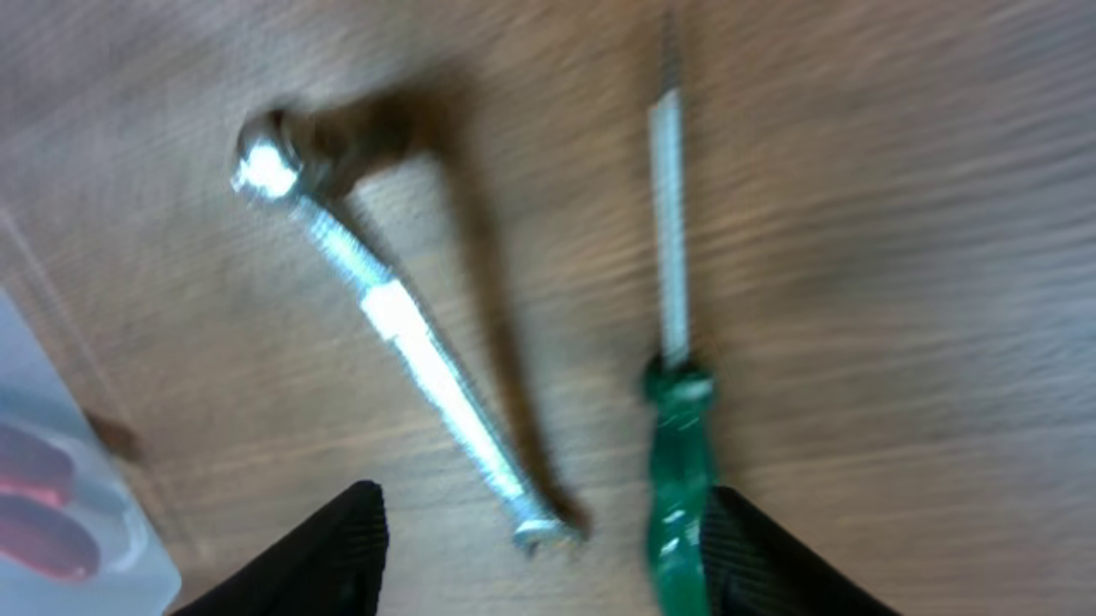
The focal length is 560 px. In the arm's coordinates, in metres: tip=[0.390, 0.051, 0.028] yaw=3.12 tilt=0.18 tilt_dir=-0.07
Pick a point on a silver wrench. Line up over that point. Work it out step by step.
Silver wrench: at (305, 153)
Where the gripper would land: (574, 385)
Gap right in the image ≈ -0.040 m
Gap up in the image ≈ 0.056 m
Image right, in the arm's axes = (cos(yaw), sin(yaw)) = (cos(3.12), sin(3.12)) = (-1.000, 0.022)
Image up, in the arm's axes = (-sin(yaw), cos(yaw)) = (-0.022, -1.000)
Move = gap right × image right + gap up × image up = -0.040 × (-1.000, 0.022) + 0.056 × (-0.022, -1.000) = (0.039, -0.057) m
Goal = tip + move = (0.390, 0.051) + (0.039, -0.057) = (0.429, -0.006) m
Length of the move = √(0.039² + (-0.057)²) = 0.069 m
Lined up before moving (within 0.02 m)? 0.069 ≥ 0.02, so no
